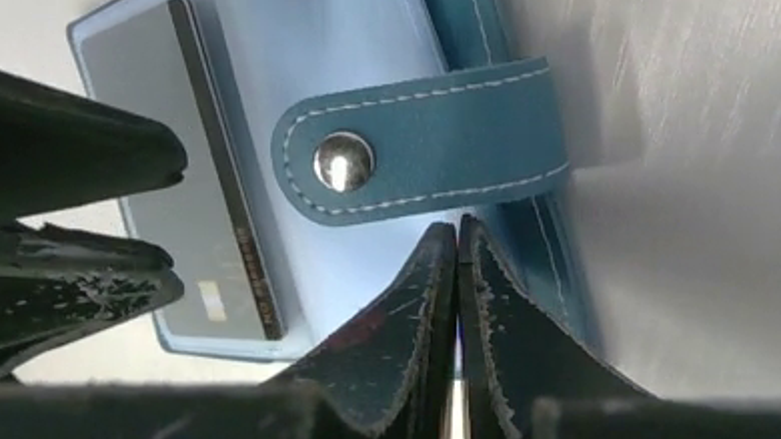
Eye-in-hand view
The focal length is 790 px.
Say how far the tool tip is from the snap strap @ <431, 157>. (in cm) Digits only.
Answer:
3
